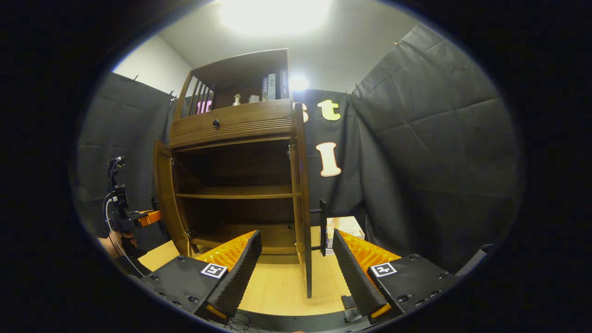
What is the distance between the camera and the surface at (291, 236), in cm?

67

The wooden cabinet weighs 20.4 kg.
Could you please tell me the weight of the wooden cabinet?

It weighs 20.4 kg.

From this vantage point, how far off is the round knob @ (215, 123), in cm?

46

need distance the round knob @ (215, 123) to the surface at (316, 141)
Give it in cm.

92

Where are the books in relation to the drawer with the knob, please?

The books are on the open shelf above the drawer.

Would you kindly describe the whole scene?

A brown wooden cabinet stands with its doors open, showing mostly empty shelves inside and a few books on top. Dark fabric hangs around the area, with some colourful letters on it, and a bright light shines from the ceiling. The black and orange jaws of a gripper reach in from the bottom of the view.

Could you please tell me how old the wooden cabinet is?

I'm afraid I can't tell the cabinet's age from the photo.

